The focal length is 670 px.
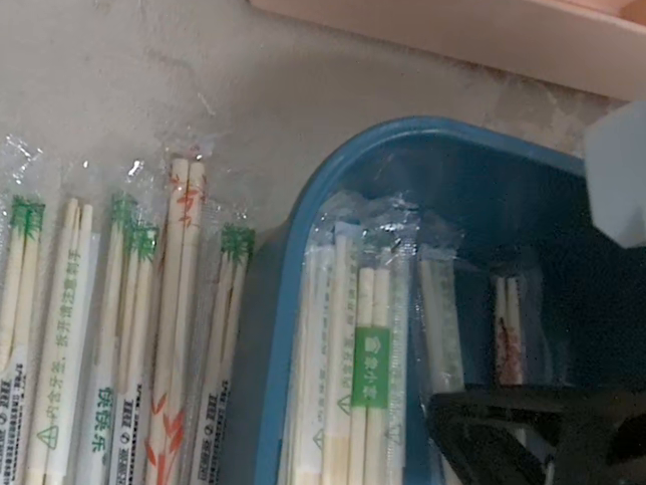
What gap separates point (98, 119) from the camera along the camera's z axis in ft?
0.742

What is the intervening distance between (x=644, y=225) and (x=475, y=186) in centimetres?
6.7

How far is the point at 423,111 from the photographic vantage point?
286 millimetres

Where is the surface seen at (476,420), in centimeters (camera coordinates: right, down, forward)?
(4.9, 5.6, 22.9)

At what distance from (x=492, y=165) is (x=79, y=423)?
148 millimetres

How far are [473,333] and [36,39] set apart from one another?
0.612 ft

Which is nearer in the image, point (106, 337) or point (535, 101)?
point (106, 337)

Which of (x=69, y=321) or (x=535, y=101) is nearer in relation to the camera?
(x=69, y=321)

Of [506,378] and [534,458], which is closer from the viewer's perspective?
[534,458]

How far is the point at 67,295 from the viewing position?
8.08 inches

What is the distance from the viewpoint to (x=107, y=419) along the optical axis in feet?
0.661

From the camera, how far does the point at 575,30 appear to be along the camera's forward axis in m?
0.270

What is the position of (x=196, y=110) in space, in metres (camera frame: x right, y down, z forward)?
(-0.047, -0.043, 0.243)

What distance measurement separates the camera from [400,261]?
25.7cm

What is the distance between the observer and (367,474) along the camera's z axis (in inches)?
9.03

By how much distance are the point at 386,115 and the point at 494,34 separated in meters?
0.045

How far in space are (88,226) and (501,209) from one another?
14.0 centimetres

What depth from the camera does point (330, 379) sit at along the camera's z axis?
0.231 meters

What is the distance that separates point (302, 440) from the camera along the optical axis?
21.8 cm

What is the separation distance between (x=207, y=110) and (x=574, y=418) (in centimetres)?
15.0

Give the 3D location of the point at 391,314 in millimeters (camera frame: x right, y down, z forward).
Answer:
(23, 25, 249)
